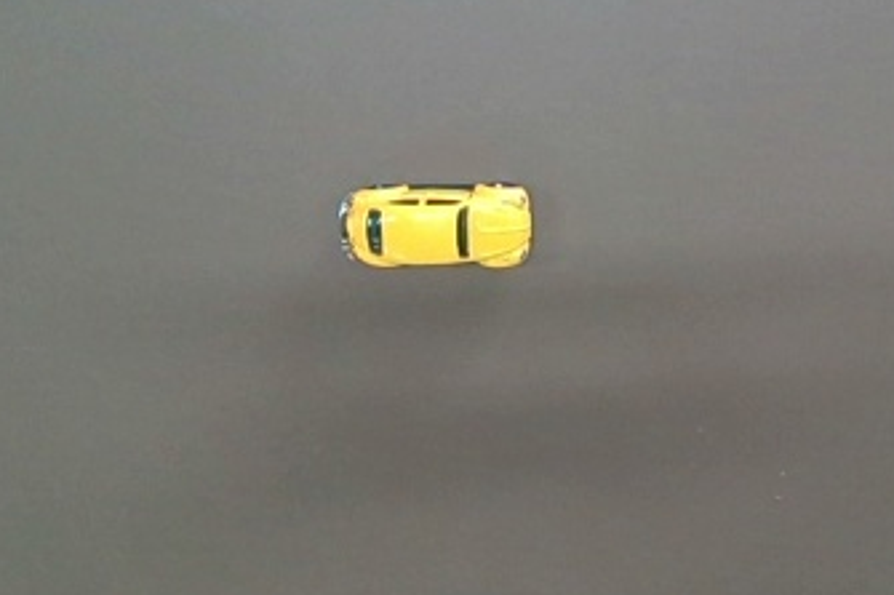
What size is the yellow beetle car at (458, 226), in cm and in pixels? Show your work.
True size: about 10.8 cm
Edges: (340, 226), (529, 226)
Size in the image = 529 - 340 = 189 px
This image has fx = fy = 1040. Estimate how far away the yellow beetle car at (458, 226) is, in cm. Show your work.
Distance from the camera = focal length * true size / size in the image = 1040 * 10.8 / 189 = 59.4 cm
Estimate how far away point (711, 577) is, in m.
0.665
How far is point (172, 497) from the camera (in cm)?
64.3
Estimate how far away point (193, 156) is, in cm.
60.3
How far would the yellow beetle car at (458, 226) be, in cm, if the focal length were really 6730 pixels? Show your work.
Distance from the camera = focal length * true size / size in the image = 6730 * 10.8 / 189 = 384.6 cm
